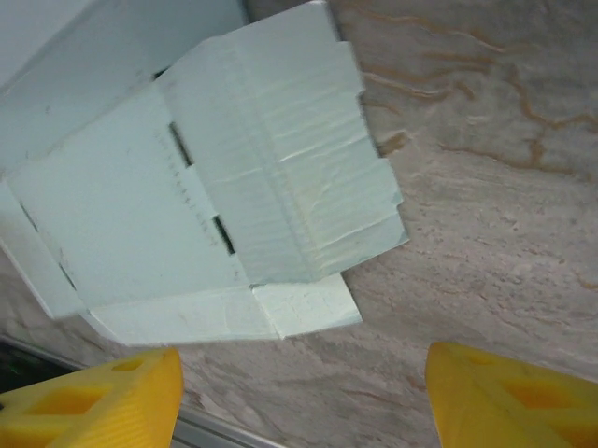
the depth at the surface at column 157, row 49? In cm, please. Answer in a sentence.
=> Looking through the camera, the surface at column 157, row 49 is about 15.3 cm away.
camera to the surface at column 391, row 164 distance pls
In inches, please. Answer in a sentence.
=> Relative to the camera, the surface at column 391, row 164 sits at a depth of 5.6 in.
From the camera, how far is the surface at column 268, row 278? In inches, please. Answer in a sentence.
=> Measured from the camera, the surface at column 268, row 278 is 6.7 in away.
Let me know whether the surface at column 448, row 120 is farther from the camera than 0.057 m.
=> yes
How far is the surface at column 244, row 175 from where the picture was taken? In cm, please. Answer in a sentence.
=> Measured from the camera, the surface at column 244, row 175 is 14.8 cm away.
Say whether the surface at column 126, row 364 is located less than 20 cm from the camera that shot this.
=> yes
